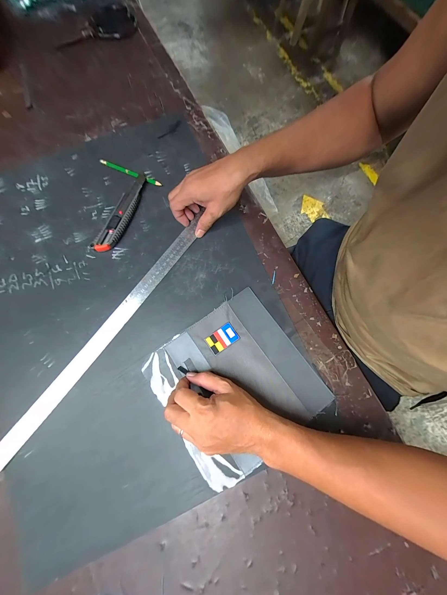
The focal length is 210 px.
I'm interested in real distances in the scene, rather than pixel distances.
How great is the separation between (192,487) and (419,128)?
510 mm

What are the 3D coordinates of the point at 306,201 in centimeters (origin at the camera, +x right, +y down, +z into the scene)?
(52.9, -61.0, 133.9)

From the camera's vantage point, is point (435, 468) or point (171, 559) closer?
point (435, 468)

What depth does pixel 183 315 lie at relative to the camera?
1.168ft

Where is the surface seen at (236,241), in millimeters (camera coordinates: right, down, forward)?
(24, -103, 388)

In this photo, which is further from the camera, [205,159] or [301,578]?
[205,159]

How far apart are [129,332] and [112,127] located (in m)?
0.444

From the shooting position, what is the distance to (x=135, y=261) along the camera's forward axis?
0.379 m

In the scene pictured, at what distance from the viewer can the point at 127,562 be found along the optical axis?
0.914 feet

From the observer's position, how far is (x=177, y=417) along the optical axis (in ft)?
0.872

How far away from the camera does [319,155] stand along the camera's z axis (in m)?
0.325

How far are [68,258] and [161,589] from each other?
500mm

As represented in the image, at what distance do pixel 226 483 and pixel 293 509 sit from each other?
10.0 cm

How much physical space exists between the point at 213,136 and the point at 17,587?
77.9 centimetres

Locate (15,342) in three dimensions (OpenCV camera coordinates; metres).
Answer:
(-0.339, 0.074, 0.343)

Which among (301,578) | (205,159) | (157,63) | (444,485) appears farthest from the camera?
(157,63)

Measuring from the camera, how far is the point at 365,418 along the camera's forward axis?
32.1 centimetres

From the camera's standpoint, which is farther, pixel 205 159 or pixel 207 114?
pixel 207 114

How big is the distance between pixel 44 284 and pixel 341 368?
521 millimetres

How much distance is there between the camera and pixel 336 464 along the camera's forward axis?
0.233m

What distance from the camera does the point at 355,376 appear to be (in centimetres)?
33.9

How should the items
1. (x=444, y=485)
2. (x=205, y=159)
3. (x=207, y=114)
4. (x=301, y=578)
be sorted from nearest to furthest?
(x=444, y=485) < (x=301, y=578) < (x=205, y=159) < (x=207, y=114)

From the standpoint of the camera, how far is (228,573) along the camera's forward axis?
10.88 inches
